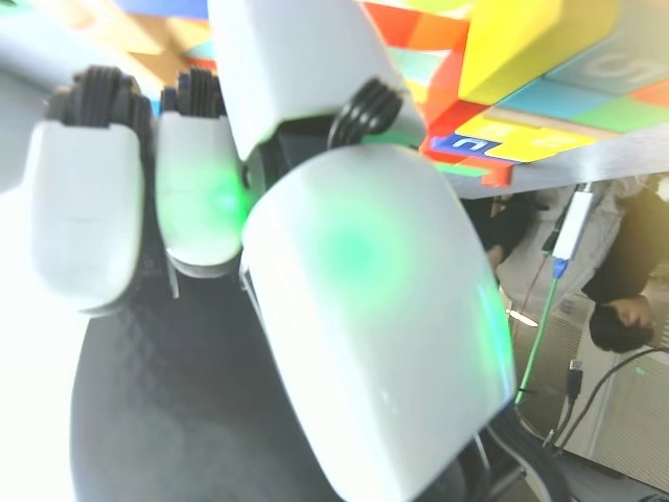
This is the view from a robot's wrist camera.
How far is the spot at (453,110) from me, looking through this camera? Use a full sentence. The spot at (453,110) lies at roughly 14.3 cm from the camera.
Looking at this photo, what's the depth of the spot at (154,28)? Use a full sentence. The spot at (154,28) has a depth from the camera of 11.2 cm.
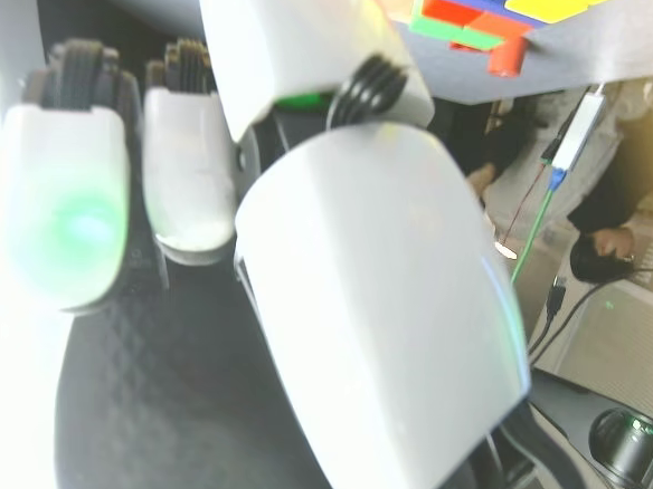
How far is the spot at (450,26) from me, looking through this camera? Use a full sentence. The spot at (450,26) lies at roughly 21.9 cm from the camera.
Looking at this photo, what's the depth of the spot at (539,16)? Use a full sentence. The spot at (539,16) has a depth from the camera of 17.6 cm.
